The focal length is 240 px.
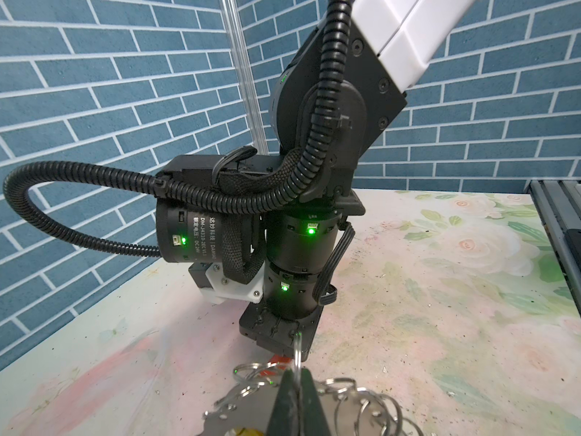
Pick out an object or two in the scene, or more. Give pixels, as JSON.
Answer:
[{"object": "flat grey band", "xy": [243, 411]}]

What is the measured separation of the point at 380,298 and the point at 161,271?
1.458 ft

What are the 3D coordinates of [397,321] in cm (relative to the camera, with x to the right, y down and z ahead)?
(14.1, 12.7, 30.8)

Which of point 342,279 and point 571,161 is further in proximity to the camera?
point 571,161

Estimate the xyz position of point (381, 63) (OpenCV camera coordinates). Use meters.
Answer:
(0.046, -0.072, 0.128)

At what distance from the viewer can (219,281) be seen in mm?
228

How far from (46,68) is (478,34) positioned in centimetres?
76.5

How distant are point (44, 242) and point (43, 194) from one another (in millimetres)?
78

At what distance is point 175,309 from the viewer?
41.2cm

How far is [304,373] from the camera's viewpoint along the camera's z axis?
86 mm

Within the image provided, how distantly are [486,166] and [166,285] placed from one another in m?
0.741

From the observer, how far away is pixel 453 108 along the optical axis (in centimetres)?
55.7

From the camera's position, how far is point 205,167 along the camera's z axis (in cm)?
15.6

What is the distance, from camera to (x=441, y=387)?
23.4 centimetres

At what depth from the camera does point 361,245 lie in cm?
46.4

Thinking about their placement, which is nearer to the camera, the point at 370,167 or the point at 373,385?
the point at 373,385

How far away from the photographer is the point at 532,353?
24.5 cm

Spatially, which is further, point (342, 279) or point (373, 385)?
point (342, 279)
